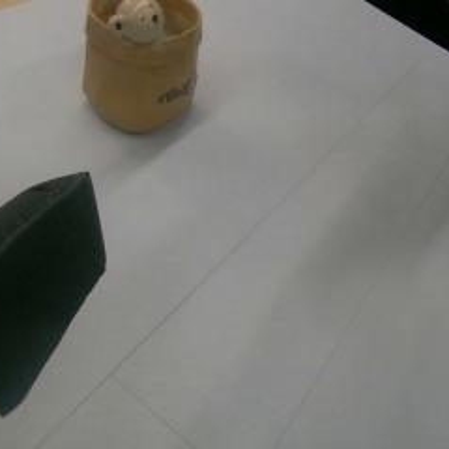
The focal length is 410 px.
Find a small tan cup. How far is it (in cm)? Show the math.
Position in the image: (139, 79)
Edge pixels: (86, 66), (195, 66)
Span in pixels = 195 - 86 = 109 px
True span ≈ 7.5 cm
Depth = focal length * true span / span in pixels = 410 * 7.5 / 109 = 28.2 cm
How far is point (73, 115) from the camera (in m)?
0.306
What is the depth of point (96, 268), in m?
0.084
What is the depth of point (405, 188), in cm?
36.1
